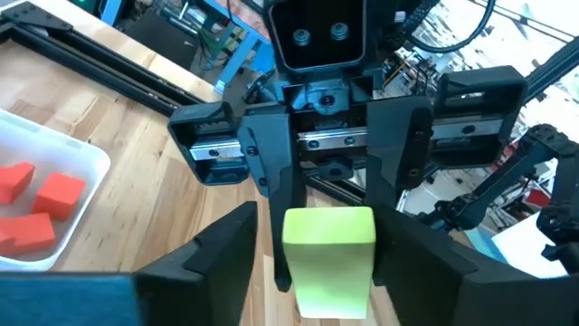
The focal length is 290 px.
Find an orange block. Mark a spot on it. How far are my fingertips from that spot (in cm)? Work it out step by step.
Where the fingertips would meet: pixel (318, 216), depth ~ 11.0 cm
Orange block: pixel (61, 189), depth ~ 27.7 cm
Ahead = object depth - fingertip depth = 27.7 - 11.0 = 16.7 cm
Right of the fingertips ~ -23.0 cm
Down from the fingertips ~ 0.4 cm
Total distance = sqrt(ahead**2 + right**2 + down**2) = sqrt(16.7**2 + (-23.0)**2 + 0.4**2) = 28.4 cm
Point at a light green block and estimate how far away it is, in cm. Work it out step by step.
Position in the image: (328, 236)
Edges: (288, 263), (373, 263)
Apparent size = 373 - 288 = 85 px
Physical size ~ 3.2 cm
Distance from the camera = focal length * physical size / apparent size = 290 * 3.2 / 85 = 10.9 cm
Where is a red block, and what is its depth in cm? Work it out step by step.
Position in the image: (29, 227)
Edges: (24, 216), (29, 253)
Apparent size = sqrt((29 - 24)**2 + (253 - 216)**2) = 37 px
Physical size ~ 3.3 cm
Distance from the camera = focal length * physical size / apparent size = 290 * 3.3 / 37 = 25.9 cm
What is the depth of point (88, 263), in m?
0.279
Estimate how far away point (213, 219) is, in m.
0.410
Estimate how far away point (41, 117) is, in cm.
34.8
